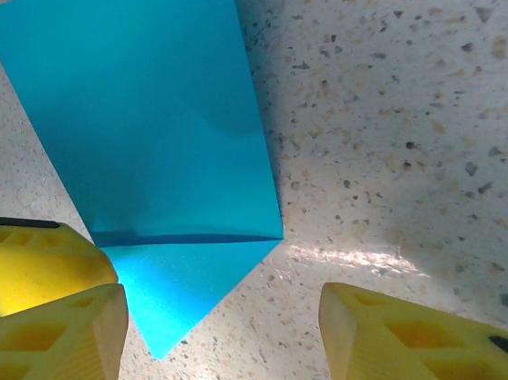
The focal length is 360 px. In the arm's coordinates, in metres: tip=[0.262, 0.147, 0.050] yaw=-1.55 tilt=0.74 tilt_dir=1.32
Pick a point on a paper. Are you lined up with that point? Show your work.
Paper: at (123, 57)
Going straight down, the gripper lands at: (302, 243)
Gap right in the image ≈ -0.056 m
Gap up in the image ≈ 0.062 m
Image right, in the arm's axes = (cos(yaw), sin(yaw)) = (cos(-1.55), sin(-1.55)) = (0.021, -1.000)
Image up, in the arm's axes = (-sin(yaw), cos(yaw)) = (1.000, 0.021)
Move = gap right × image right + gap up × image up = -0.056 × (0.021, -1.000) + 0.062 × (1.000, 0.021) = (0.061, 0.057) m
Goal = tip + move = (0.262, 0.147) + (0.061, 0.057) = (0.323, 0.204) m
Length of the move = √(0.061² + 0.057²) = 0.083 m
Lined up (within 0.02 m)? 0.083 ≥ 0.02, so no
